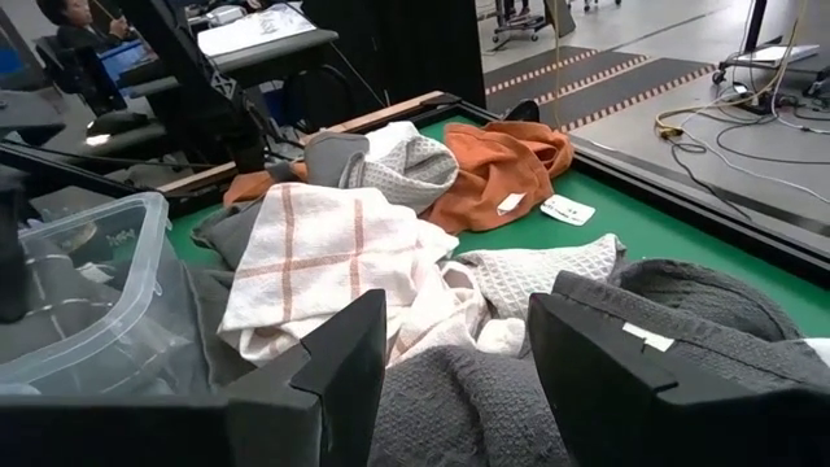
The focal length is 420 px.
[request] Please say which is farther from the gripper's fingertips: the white towel at (x=341, y=244) or the rust-orange towel at (x=514, y=155).
[reply] the rust-orange towel
[request] Imagine someone sliding the white towel at (x=341, y=244) over to the white tag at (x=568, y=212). Right or left, in the image?
[reply] right
